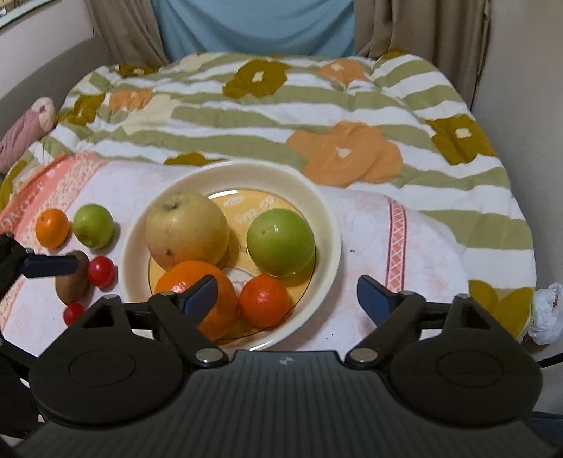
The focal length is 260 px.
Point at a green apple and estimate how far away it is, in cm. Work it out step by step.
Location: (280, 240)
Edge pixels: (264, 212), (296, 272)
Size in pixels = sqrt((296 - 264)**2 + (272 - 212)**2) = 68 px
Actual size ~ 5.2 cm
Distance = focal length * actual size / size in pixels = 260 * 5.2 / 68 = 19.9 cm
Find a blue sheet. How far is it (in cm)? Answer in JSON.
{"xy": [308, 27], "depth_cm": 110.2}
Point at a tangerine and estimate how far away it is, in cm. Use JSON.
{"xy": [184, 274], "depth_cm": 16.8}
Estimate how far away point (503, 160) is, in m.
0.746
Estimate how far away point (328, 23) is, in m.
1.065
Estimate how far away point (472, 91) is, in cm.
91.4
